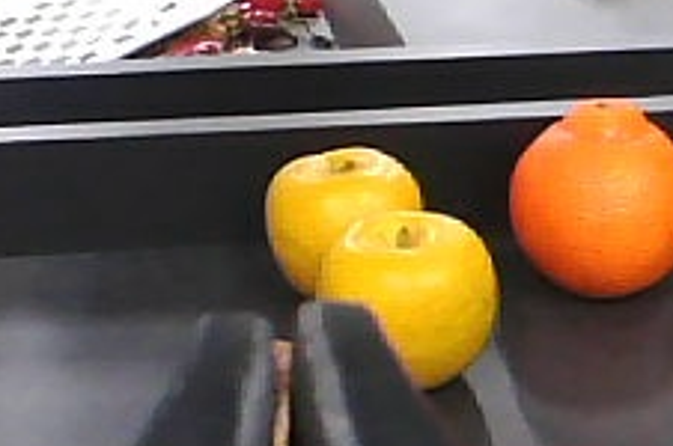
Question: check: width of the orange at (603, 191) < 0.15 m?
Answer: Yes.

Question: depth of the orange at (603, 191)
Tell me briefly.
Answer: 0.71 m.

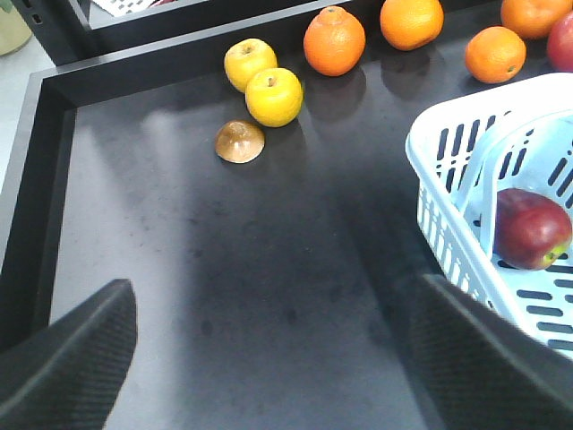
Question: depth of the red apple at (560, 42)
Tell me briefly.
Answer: 0.58 m.

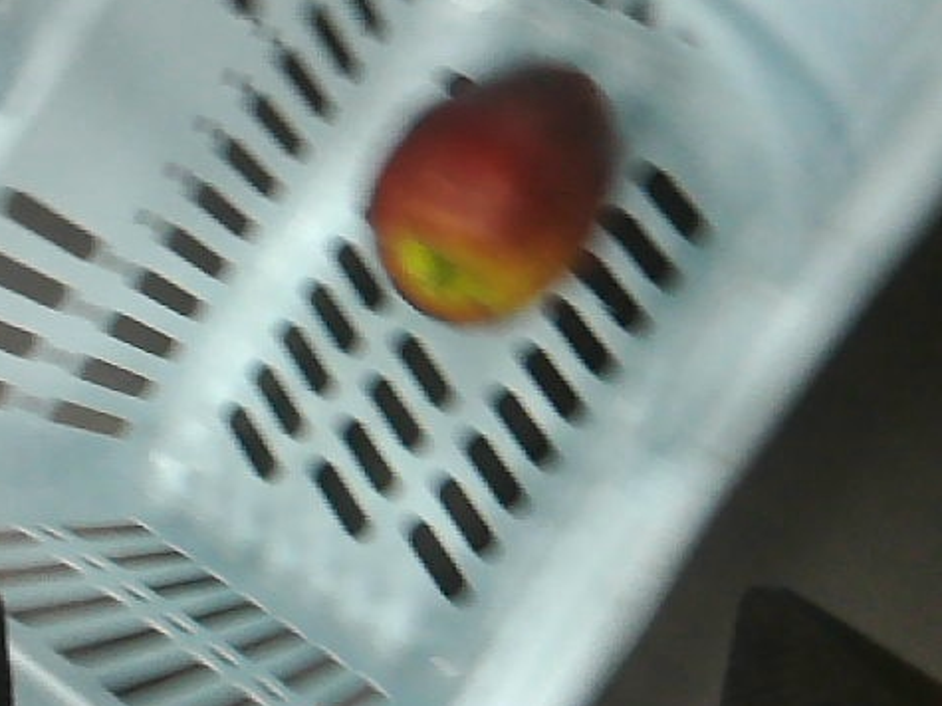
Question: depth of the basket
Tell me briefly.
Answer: 0.34 m.

